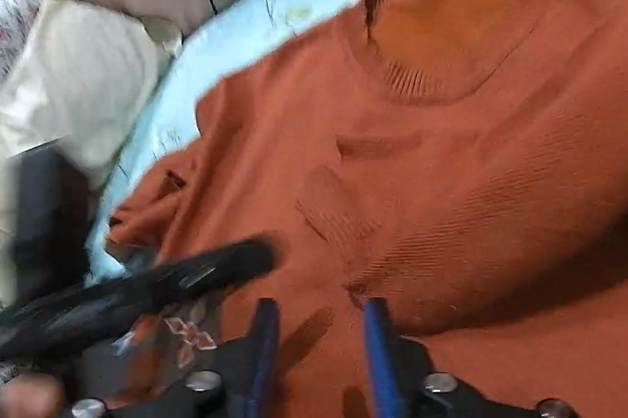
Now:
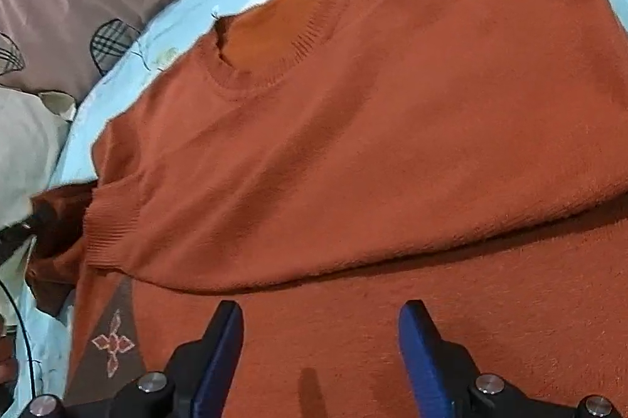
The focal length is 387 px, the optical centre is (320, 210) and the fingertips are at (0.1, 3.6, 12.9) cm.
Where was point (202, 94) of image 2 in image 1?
[340, 77]
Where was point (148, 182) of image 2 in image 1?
[260, 160]
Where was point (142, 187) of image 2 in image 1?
[252, 164]
